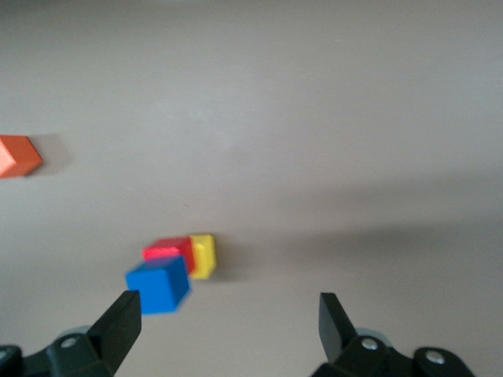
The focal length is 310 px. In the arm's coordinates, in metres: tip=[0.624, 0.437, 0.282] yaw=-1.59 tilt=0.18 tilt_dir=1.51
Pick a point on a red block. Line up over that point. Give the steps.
Red block: at (165, 247)
Spot straight below the gripper: (278, 209)
Error right in the image ≈ -0.130 m
Error up in the image ≈ -0.033 m
Image right, in the arm's axes = (cos(yaw), sin(yaw)) = (cos(-1.59), sin(-1.59)) = (-0.019, -1.000)
Image up, in the arm's axes = (-sin(yaw), cos(yaw)) = (1.000, -0.019)
Move = error right · image right + error up · image up = -0.130 · (-0.019, -1.000) + (-0.033) · (1.000, -0.019) = (-0.031, 0.131) m
New position = tip + move = (0.624, 0.437) + (-0.031, 0.131) = (0.593, 0.568) m
Distance to move = √((-0.031)² + 0.131²) = 0.135 m
Lined up before moving (within 0.02 m)? 0.135 ≥ 0.02, so no
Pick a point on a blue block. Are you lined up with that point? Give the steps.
Blue block: at (161, 280)
Spot straight below the gripper: (278, 209)
Error right in the image ≈ -0.110 m
Error up in the image ≈ -0.052 m
Image right, in the arm's axes = (cos(yaw), sin(yaw)) = (cos(-1.59), sin(-1.59)) = (-0.019, -1.000)
Image up, in the arm's axes = (-sin(yaw), cos(yaw)) = (1.000, -0.019)
Move = error right · image right + error up · image up = -0.110 · (-0.019, -1.000) + (-0.052) · (1.000, -0.019) = (-0.050, 0.111) m
New position = tip + move = (0.624, 0.437) + (-0.050, 0.111) = (0.574, 0.548) m
Distance to move = √((-0.050)² + 0.111²) = 0.122 m
Lined up (within 0.02 m)? 0.122 ≥ 0.02, so no
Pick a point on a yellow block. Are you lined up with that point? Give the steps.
Yellow block: at (203, 243)
Spot straight below the gripper: (278, 209)
Error right in the image ≈ -0.102 m
Error up in the image ≈ -0.043 m
Image right, in the arm's axes = (cos(yaw), sin(yaw)) = (cos(-1.59), sin(-1.59)) = (-0.019, -1.000)
Image up, in the arm's axes = (-sin(yaw), cos(yaw)) = (1.000, -0.019)
Move = error right · image right + error up · image up = -0.102 · (-0.019, -1.000) + (-0.043) · (1.000, -0.019) = (-0.041, 0.103) m
New position = tip + move = (0.624, 0.437) + (-0.041, 0.103) = (0.583, 0.540) m
Distance to move = √((-0.041)² + 0.103²) = 0.111 m
Lined up (within 0.02 m)? 0.111 ≥ 0.02, so no
